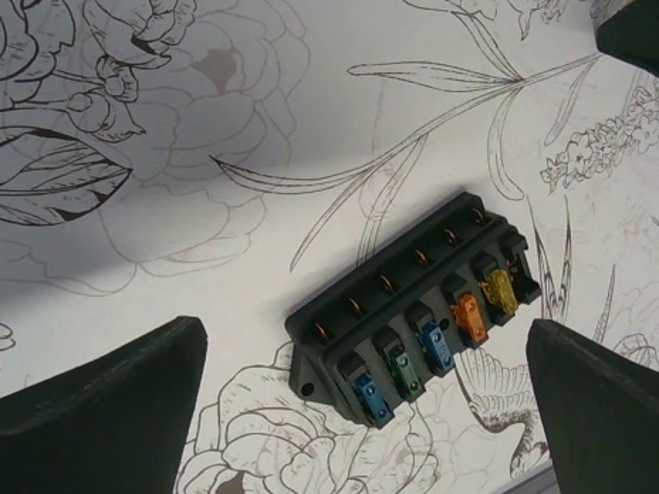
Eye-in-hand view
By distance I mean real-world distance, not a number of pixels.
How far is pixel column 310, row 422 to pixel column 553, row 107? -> 171 millimetres.
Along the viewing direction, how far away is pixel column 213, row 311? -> 192 millimetres.
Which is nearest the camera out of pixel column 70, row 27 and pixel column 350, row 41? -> Pixel column 70, row 27.
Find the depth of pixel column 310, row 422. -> 222 millimetres.
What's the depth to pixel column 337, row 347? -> 191 millimetres.
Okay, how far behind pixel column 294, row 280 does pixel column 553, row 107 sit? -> 38 millimetres.
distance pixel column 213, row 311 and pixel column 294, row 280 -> 31 millimetres.
